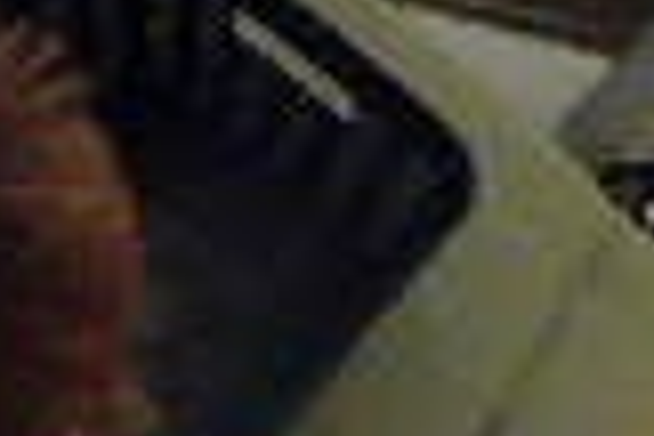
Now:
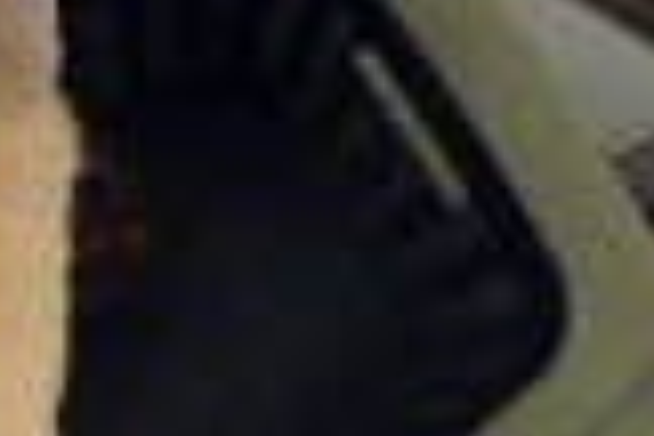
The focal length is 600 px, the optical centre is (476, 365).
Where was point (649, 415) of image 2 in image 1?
[610, 291]
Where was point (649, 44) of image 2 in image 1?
[537, 39]
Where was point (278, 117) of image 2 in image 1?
[182, 111]
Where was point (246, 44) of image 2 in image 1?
[138, 55]
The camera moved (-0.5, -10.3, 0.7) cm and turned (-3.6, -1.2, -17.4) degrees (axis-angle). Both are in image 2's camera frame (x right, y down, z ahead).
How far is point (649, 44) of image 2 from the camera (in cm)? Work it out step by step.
In image 1: (537, 39)
Lens distortion: too large to triangulate
Depth ≈ 430.8 cm
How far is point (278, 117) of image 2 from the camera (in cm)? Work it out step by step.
In image 1: (182, 111)
Lens distortion: too large to triangulate
Depth ≈ 39.9 cm
